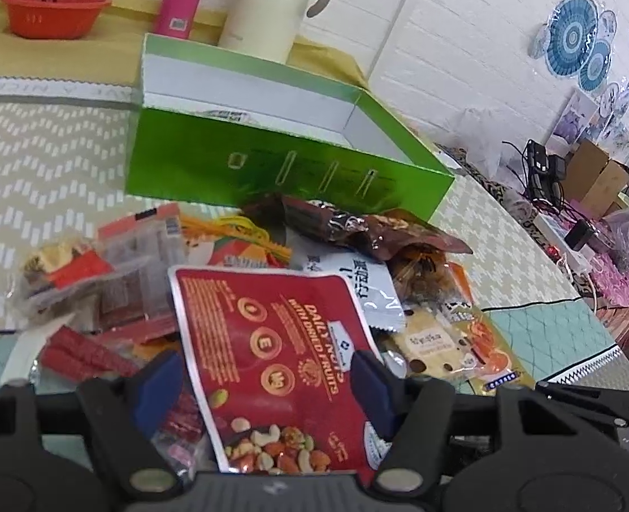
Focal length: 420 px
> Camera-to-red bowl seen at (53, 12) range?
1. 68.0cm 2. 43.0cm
2
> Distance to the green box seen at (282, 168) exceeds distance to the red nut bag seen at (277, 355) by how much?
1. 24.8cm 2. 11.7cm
2
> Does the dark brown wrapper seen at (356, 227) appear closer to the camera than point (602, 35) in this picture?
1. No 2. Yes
2
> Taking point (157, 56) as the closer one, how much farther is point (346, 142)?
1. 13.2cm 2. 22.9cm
1
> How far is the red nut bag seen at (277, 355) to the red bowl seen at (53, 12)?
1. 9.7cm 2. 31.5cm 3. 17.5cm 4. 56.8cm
4
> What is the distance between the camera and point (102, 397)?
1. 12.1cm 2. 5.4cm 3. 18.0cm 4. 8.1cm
4
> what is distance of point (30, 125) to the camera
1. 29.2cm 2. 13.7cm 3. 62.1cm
1
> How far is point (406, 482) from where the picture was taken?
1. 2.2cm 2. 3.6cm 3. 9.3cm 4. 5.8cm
4
